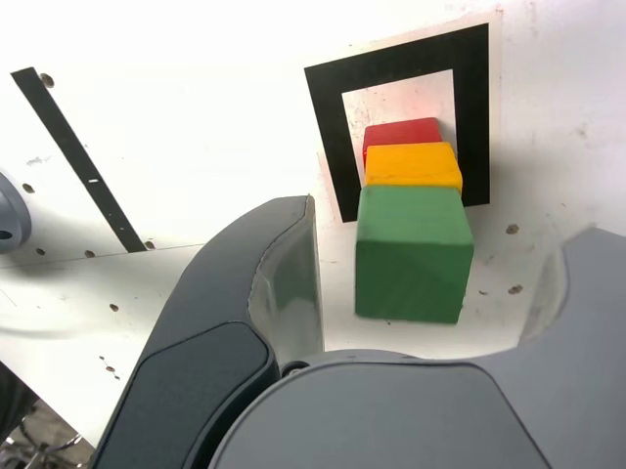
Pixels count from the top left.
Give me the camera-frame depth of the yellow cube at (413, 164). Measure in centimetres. approx. 17.4 centimetres
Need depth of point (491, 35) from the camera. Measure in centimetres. approx. 19.3 centimetres
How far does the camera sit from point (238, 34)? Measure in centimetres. approx. 21.2 centimetres
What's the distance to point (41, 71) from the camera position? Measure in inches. approx. 9.6 inches
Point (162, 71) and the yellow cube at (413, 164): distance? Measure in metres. approx. 0.163 metres
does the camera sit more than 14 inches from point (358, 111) no
